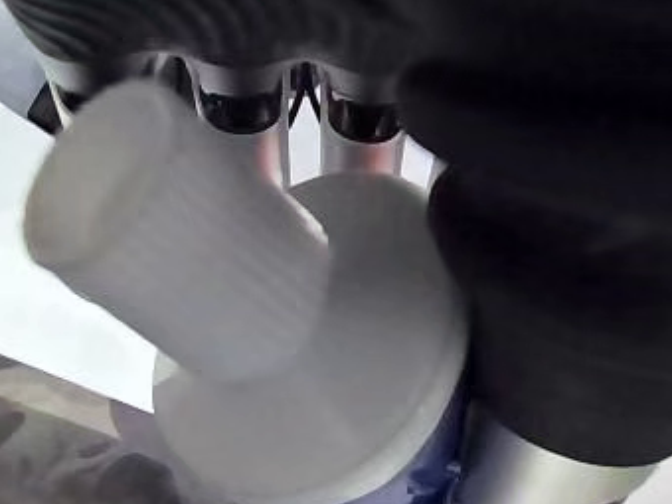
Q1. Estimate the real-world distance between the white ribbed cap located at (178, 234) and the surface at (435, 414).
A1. 37 mm

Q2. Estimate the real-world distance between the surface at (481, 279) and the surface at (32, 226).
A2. 85 mm

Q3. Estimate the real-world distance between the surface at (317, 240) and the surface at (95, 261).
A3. 25 mm

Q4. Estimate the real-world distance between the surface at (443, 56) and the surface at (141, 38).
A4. 36 mm

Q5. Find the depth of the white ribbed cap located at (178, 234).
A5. 69 mm

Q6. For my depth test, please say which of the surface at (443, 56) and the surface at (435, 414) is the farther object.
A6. The surface at (435, 414)

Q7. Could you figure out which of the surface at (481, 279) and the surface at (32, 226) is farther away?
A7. The surface at (32, 226)

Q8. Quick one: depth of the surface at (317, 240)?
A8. 73 mm

